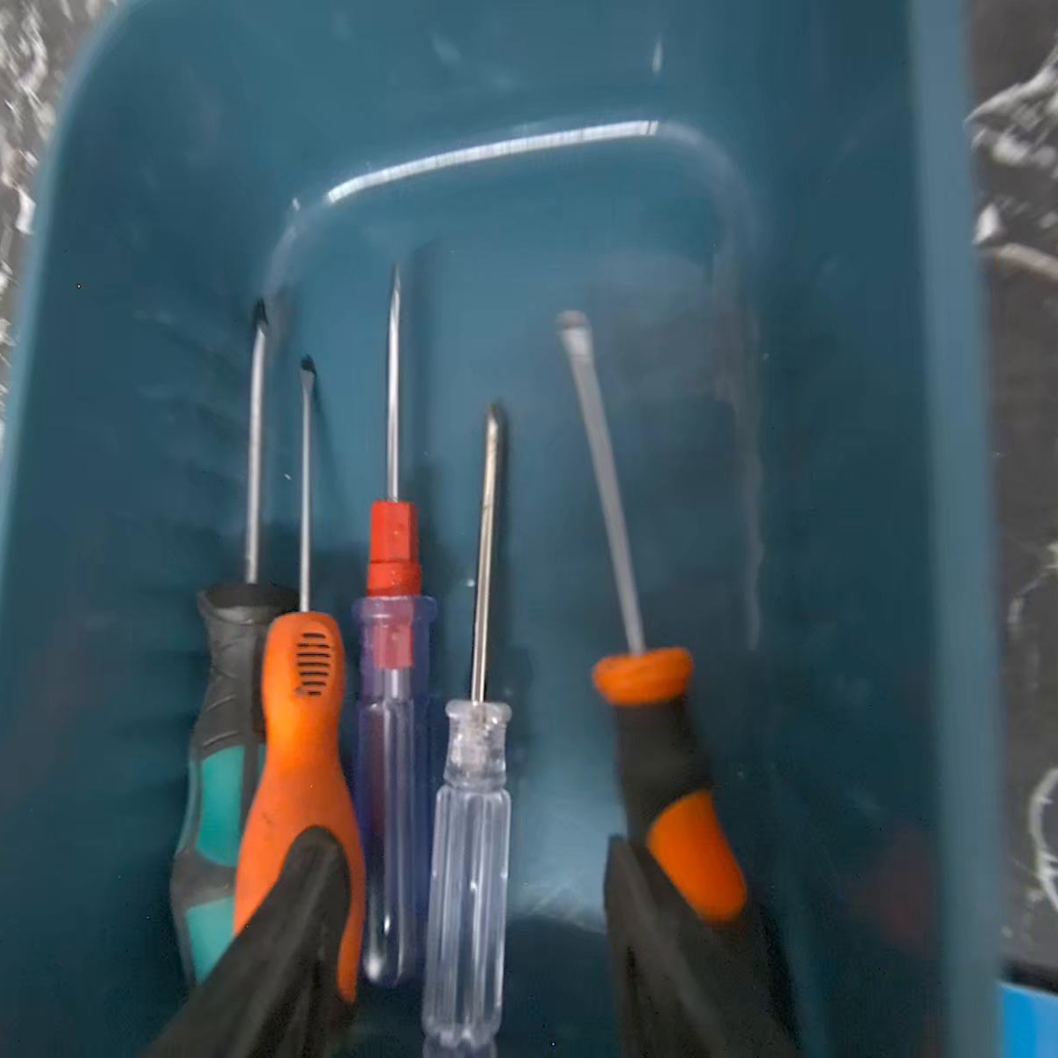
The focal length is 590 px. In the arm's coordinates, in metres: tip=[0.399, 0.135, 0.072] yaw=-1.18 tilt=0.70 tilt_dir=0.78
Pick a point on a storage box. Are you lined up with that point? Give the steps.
Storage box: pixel (39, 550)
Where the gripper would land if lowered straight down: (542, 797)
Error right in the image ~ -0.097 m
Error up in the image ~ 0.052 m
Image right, in the arm's axes = (cos(yaw), sin(yaw)) = (cos(-1.18), sin(-1.18)) = (0.381, -0.925)
Image up, in the arm's axes = (-sin(yaw), cos(yaw)) = (0.925, 0.381)
Move = error right * image right + error up * image up = -0.097 * (0.381, -0.925) + 0.052 * (0.925, 0.381) = (0.011, 0.110) m
Goal = tip + move = (0.399, 0.135) + (0.011, 0.110) = (0.410, 0.245) m
Length of the move = sqrt(0.011**2 + 0.110**2) = 0.111 m
Lined up (within 0.02 m)? 0.111 >= 0.02, so no
